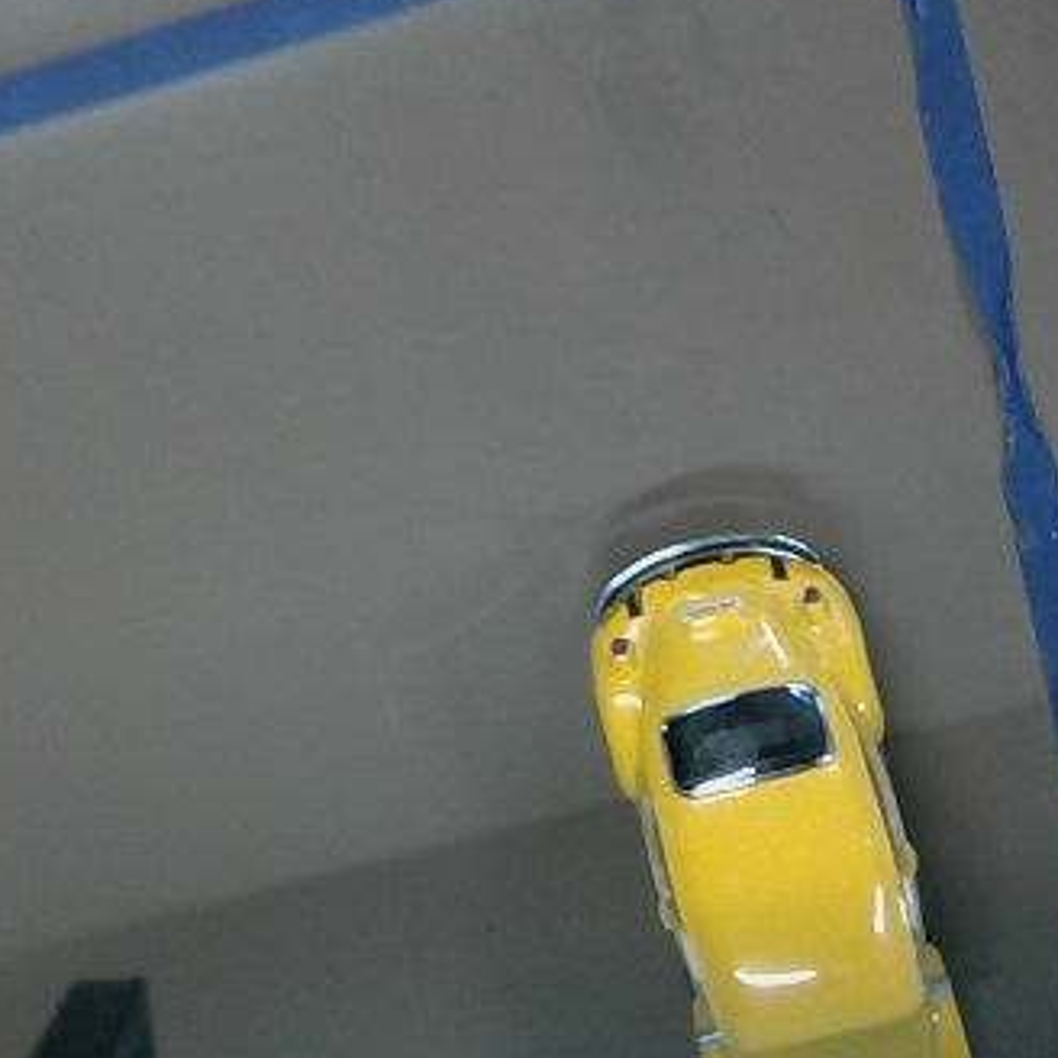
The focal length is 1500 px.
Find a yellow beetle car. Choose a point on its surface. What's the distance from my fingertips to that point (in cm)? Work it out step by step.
Where the fingertips would meet: pixel (597, 1008), depth ≈ 16.0 cm
Yellow beetle car: pixel (733, 685), depth ≈ 25.2 cm
Ahead = object depth - fingertip depth = 25.2 - 16.0 = 9.2 cm
Right of the fingertips ≈ 3.0 cm
Down from the fingertips ≈ -2.1 cm
Straight-line distance = √(ahead² + right² + down²) = √(9.2² + 3.0² + (-2.1)²) = 9.9 cm
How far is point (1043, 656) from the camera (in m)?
0.274
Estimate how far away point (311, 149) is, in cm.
26.5
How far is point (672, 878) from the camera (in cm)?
25.3
